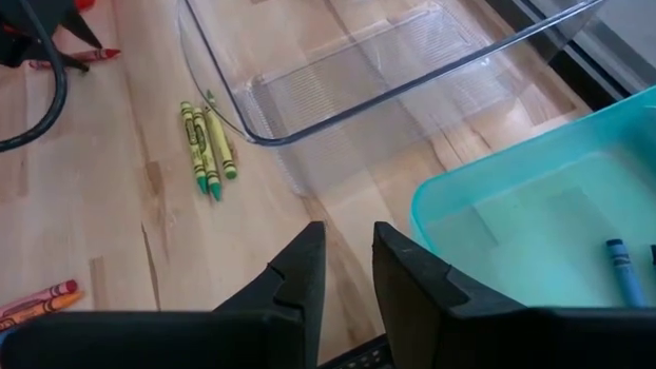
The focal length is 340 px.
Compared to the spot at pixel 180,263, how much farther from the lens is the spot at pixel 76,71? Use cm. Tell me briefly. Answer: By about 9.2 cm.
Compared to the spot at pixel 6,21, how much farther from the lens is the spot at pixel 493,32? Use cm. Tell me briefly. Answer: By about 6.5 cm.
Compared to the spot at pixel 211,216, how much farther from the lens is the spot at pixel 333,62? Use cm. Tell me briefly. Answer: By about 5.5 cm.
